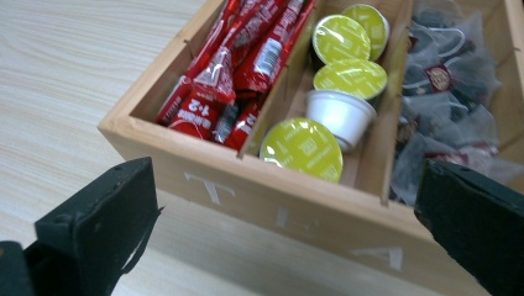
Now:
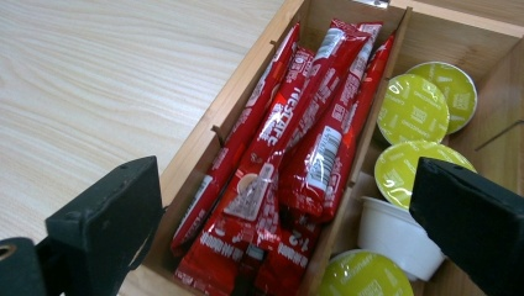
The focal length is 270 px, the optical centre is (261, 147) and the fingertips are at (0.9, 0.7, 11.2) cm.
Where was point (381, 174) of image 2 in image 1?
[318, 82]
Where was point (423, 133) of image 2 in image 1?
[350, 56]
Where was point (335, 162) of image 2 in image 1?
[277, 60]
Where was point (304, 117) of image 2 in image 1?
[249, 24]
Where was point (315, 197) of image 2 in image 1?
[262, 80]
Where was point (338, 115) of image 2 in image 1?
[278, 32]
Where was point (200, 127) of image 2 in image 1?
[174, 42]
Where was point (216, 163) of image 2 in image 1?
[188, 67]
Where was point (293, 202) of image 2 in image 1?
[246, 86]
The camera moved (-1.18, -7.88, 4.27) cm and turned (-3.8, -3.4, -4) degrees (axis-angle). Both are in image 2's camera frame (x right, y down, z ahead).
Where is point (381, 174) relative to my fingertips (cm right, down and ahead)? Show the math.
Same point in image 1: (318, 82)
Lens distortion: small
Without the rotation = (318, 82) rotated by (3.8, 3.4, 4) degrees = (341, 66)
Disparity in y = 66 - 174 = -108 px
Pixels from centre = 66 - 147 = -81 px
Depth = (focal length * move down - pixels from centre * move ahead) / disparity = (270 * (-7.88) - (-81) * 4.27) / (-108) = (-2127.6 - (-345.87)) / (-108) = -1781.73 / (-108) = 16.5 cm
Right of the camera = (x - centre x) * depth / focal length = (381 - 261) * 16.5 / 270 = 7.3 cm
Down from the camera = (y - centre y) * depth / focal length = (174 - 147) * 16.5 / 270 = 1.6 cm
Offset = (right, down, depth) - fingertips = (7.3, 1.6, 16.5) - (0.9, 0.7, 11.2) = (6.4, 0.9, 5.3) cm
If I closed now, would that point be between the fingertips? no
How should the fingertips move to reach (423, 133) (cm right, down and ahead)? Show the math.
Same point in image 1: (350, 56)
Lens distortion: small
Without the rotation = (350, 56) rotated by (3.8, 3.4, 4) degrees = (378, 41)
Disparity in y = 41 - 133 = -92 px
Pixels from centre = 41 - 147 = -106 px
Depth = (focal length * move down - pixels from centre * move ahead) / disparity = (270 * (-7.88) - (-106) * 4.27) / (-92) = (-2127.6 - (-452.62)) / (-92) = -1674.98 / (-92) = 18.2 cm
Right of the camera = (x - centre x) * depth / focal length = (423 - 261) * 18.2 / 270 = 10.9 cm
Down from the camera = (y - centre y) * depth / focal length = (133 - 147) * 18.2 / 270 = -0.9 cm
Offset = (right, down, depth) - fingertips = (10.9, -0.9, 18.2) - (0.9, 0.7, 11.2) = (10.0, -1.6, 7.0) cm
If I closed now, would that point be between the fingertips? no
